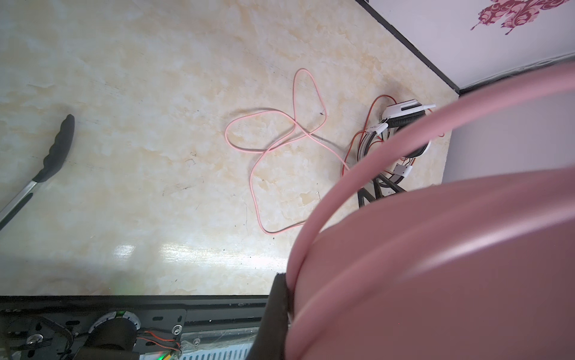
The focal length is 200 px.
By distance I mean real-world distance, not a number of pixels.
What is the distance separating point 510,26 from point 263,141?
72.5 centimetres

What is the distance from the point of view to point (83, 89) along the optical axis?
0.297m

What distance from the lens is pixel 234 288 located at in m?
0.418

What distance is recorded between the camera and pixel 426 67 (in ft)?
2.169

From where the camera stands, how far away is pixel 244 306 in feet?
1.411

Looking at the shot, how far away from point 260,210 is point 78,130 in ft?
1.036

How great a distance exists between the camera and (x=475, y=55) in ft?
2.112

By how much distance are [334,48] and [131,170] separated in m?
0.490

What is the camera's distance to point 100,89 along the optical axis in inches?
12.02

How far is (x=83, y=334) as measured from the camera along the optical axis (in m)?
0.302

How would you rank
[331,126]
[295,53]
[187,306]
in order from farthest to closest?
1. [331,126]
2. [295,53]
3. [187,306]

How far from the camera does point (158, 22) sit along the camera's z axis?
332mm

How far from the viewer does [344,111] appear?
1.700ft

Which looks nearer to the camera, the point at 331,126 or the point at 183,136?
the point at 183,136

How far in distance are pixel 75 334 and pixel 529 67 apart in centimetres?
125.8

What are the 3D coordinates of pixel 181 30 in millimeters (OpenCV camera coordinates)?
(-190, -227, 348)

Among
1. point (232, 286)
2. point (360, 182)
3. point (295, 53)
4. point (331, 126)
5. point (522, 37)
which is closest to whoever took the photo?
point (360, 182)

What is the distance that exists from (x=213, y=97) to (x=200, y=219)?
0.215 meters

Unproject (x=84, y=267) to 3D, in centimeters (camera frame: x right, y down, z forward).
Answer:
(-31.9, 14.0, 31.1)

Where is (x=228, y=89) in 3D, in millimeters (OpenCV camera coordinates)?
(-121, -147, 388)

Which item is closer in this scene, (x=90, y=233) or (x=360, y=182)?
(x=360, y=182)

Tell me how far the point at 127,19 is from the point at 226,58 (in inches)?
6.00

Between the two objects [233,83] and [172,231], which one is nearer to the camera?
[172,231]
